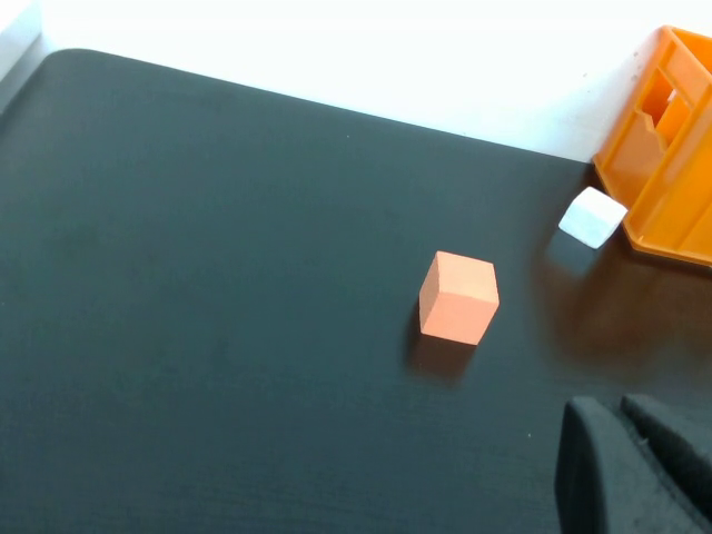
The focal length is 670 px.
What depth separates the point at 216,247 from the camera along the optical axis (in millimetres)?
434

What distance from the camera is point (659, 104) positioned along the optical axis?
58.1cm

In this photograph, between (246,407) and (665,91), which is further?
(665,91)

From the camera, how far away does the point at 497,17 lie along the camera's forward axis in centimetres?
57.8

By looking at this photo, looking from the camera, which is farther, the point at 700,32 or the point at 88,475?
the point at 700,32

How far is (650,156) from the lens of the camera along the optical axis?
0.559 metres

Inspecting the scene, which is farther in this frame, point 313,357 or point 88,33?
point 88,33

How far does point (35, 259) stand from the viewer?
38.8 centimetres

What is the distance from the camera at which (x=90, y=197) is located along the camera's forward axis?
0.443m

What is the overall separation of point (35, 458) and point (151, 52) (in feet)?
1.377

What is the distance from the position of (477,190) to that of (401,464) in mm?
300

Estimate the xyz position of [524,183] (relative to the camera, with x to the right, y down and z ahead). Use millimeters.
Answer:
(155, -84, 604)

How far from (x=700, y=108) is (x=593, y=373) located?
0.220 metres

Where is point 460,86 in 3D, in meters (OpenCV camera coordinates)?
(0.099, -0.174, 0.617)

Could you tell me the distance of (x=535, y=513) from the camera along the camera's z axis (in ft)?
1.105

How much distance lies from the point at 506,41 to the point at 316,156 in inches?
7.83

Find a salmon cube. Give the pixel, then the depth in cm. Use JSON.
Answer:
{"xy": [458, 296], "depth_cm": 39.7}

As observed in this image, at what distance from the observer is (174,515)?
29.1cm
